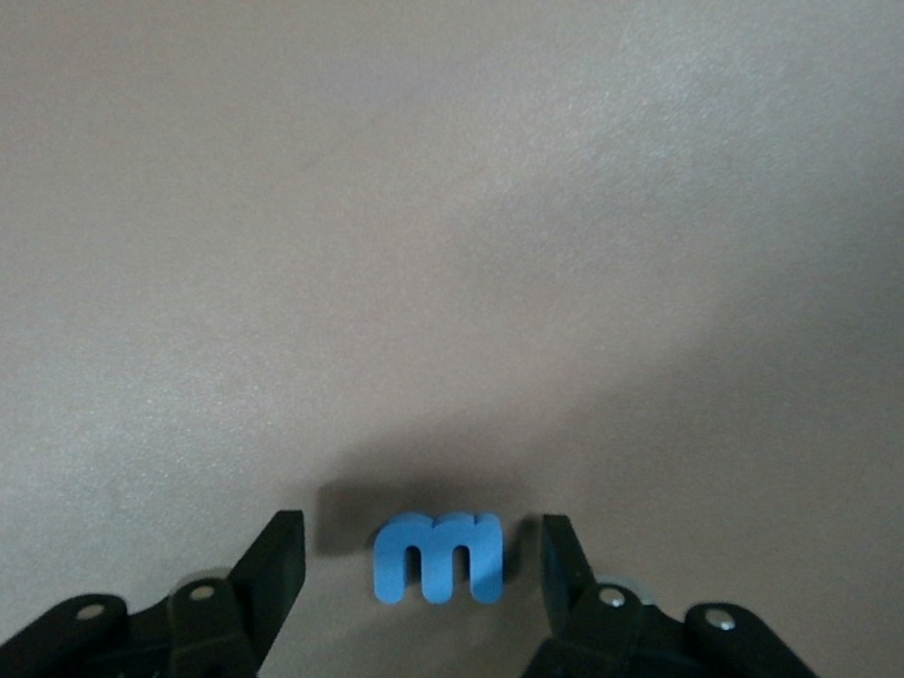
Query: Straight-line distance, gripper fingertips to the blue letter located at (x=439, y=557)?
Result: Around 0.6 inches.
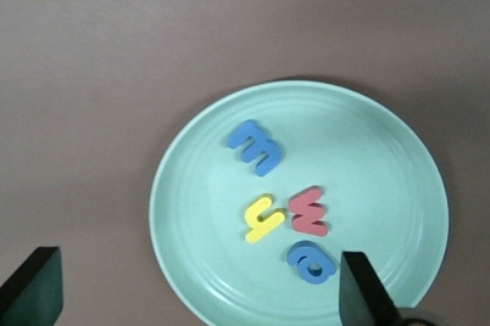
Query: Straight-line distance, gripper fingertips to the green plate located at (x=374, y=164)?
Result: Around 7.6 inches.
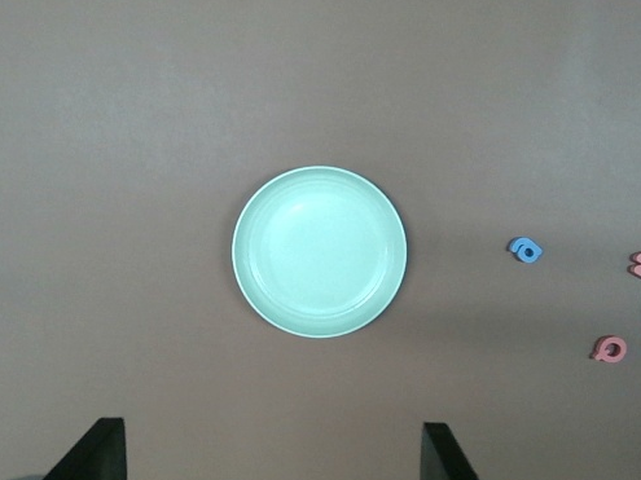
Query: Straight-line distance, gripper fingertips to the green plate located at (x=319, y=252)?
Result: Around 17.3 inches.
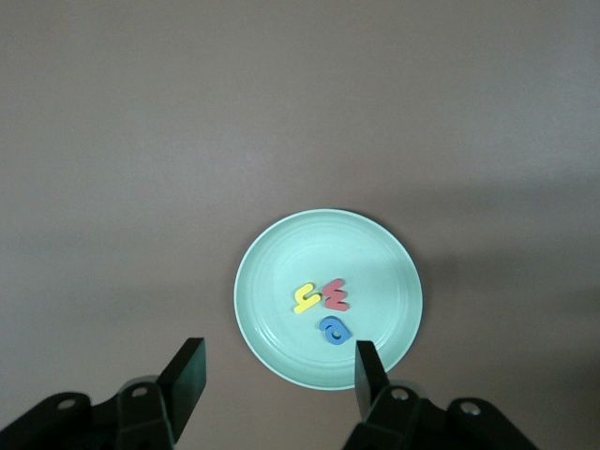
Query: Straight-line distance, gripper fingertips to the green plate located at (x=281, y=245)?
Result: Around 9.6 inches.
